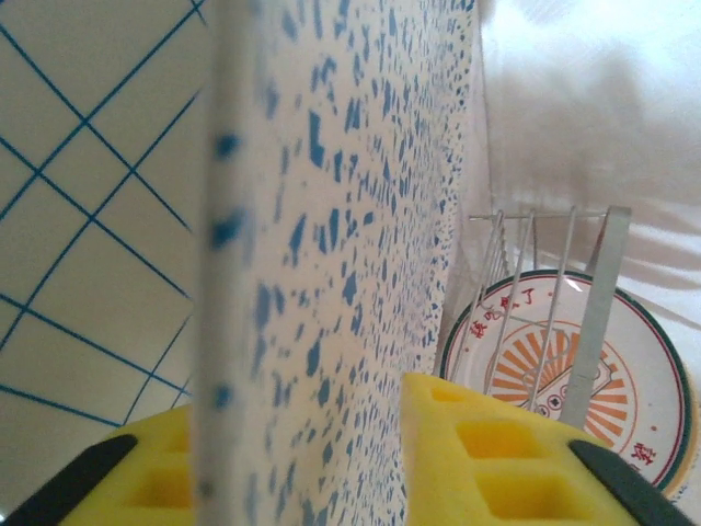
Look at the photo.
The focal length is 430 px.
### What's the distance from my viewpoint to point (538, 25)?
265 mm.

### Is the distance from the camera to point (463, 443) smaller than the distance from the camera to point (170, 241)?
Yes.

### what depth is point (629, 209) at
301 mm.

